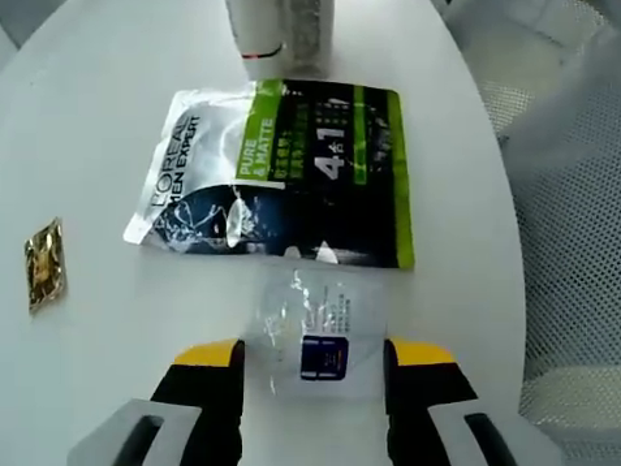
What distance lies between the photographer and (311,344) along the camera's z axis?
125mm

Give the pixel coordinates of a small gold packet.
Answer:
(44,264)

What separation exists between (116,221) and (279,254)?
0.11 meters

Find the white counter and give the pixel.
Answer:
(57,138)

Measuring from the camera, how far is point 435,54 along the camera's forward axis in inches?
7.18

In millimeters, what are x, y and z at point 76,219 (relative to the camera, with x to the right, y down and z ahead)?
(-169, -8, 146)

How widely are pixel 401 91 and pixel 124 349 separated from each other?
0.797 feet

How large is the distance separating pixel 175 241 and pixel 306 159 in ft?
0.28

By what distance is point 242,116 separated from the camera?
0.515 feet

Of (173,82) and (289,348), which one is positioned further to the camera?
(173,82)

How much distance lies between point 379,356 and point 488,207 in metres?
0.11

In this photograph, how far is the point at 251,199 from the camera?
0.467 ft

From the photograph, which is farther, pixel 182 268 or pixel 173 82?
pixel 173 82

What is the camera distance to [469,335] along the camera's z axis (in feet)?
0.40

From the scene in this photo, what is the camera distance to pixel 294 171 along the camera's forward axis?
14.6 cm

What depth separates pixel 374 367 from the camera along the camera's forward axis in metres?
0.12

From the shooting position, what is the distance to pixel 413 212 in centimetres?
14.2

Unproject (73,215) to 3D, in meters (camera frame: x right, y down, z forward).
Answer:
(-0.174, -0.011, 0.147)

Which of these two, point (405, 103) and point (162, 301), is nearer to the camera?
point (162, 301)

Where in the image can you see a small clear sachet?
[314, 327]
